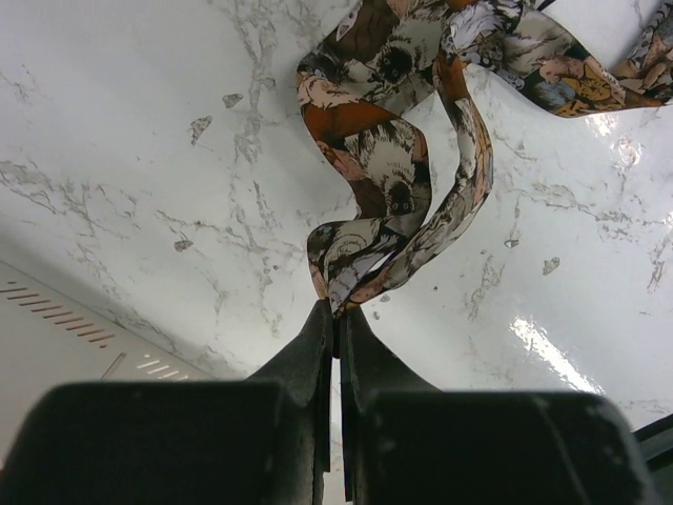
<question>Of the two, point (305, 283) and point (619, 84), which is closest to the camera?</question>
<answer>Closer: point (619, 84)</answer>
<question>Of the two, point (412, 144) and point (491, 342), which is closest to the camera?</question>
<answer>Closer: point (412, 144)</answer>
<question>Of the two, point (77, 76) and point (533, 354), which is closest to the camera?</question>
<answer>Closer: point (77, 76)</answer>
<question>Tell me the distance between the camera and point (93, 358). [cm]</question>
<answer>Depth: 21.8 cm.</answer>
<question>Between point (305, 283) and point (93, 358), what's the distance? [cm]</question>
<answer>The distance is about 12.0 cm.</answer>
